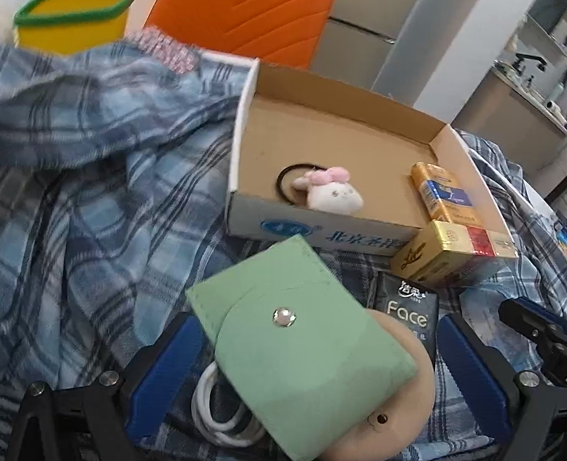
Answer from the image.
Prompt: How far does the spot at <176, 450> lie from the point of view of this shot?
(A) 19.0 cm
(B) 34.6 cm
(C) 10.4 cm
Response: (C) 10.4 cm

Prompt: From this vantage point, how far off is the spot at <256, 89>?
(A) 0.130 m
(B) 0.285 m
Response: (B) 0.285 m

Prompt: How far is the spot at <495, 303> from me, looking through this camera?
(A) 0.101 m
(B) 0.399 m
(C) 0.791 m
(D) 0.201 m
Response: (D) 0.201 m

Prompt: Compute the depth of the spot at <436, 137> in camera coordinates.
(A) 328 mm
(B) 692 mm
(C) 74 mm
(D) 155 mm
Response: (A) 328 mm

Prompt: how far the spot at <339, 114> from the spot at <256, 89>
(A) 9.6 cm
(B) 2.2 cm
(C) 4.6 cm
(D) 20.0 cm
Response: (A) 9.6 cm

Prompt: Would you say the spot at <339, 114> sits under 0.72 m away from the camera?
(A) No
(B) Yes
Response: (B) Yes

